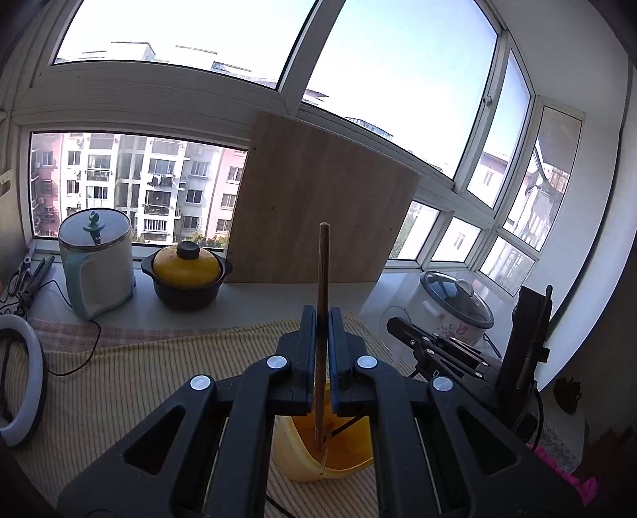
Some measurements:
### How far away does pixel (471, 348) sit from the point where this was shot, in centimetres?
22.0

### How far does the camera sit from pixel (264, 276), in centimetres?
63.9

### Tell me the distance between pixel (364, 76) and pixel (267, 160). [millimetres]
411

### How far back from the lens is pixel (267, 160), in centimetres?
49.8

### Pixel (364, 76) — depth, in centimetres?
58.1

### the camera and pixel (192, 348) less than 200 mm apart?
No.

